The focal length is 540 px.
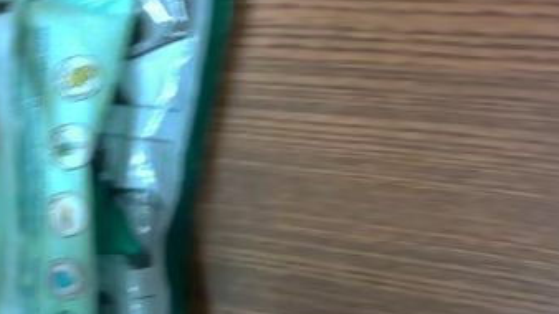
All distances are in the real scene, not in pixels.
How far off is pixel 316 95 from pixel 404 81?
2.4 cm

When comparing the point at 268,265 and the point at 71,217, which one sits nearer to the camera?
the point at 71,217

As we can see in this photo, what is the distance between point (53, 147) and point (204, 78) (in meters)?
0.047

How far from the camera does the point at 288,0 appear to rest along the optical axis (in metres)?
0.161

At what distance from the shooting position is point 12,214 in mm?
142

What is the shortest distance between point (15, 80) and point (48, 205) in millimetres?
36

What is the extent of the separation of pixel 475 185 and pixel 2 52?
5.33 inches

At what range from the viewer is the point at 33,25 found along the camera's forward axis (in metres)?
0.139

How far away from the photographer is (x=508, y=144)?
0.156 metres

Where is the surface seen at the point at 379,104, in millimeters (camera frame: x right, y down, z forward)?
(27, -15, 160)

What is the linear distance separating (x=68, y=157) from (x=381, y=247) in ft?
0.308

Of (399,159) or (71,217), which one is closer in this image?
(71,217)

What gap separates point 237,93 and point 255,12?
24 mm

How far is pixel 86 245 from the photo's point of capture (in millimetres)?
144

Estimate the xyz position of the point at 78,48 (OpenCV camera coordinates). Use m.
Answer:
(-0.055, -0.030, 0.141)

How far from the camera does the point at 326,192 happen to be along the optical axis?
6.50 inches

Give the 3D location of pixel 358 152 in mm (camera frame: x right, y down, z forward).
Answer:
(22, -1, 162)

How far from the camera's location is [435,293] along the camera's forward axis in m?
0.164

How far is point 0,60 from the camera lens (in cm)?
13.7

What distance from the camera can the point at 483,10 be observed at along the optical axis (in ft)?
0.504
